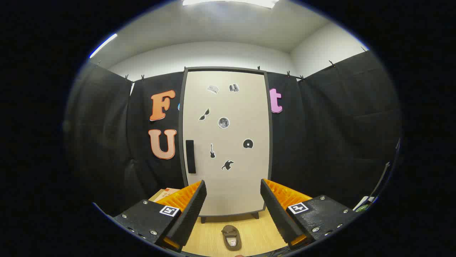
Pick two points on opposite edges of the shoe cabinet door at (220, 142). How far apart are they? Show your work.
True size ~ 37.1 cm
Edges: (178, 138), (271, 147)
Apparent size = sqrt((271 - 178)**2 + (147 - 138)**2) = 93 px
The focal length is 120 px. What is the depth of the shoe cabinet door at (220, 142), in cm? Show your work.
Distance = focal length * true size / apparent size = 120 * 37.1 / 93 = 47.9 cm
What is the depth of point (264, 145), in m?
0.46
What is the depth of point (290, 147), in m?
1.05
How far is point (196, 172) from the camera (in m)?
0.42
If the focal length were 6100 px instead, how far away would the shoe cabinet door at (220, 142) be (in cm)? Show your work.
Distance = focal length * true size / apparent size = 6100 * 37.1 / 93 = 2433.4 cm
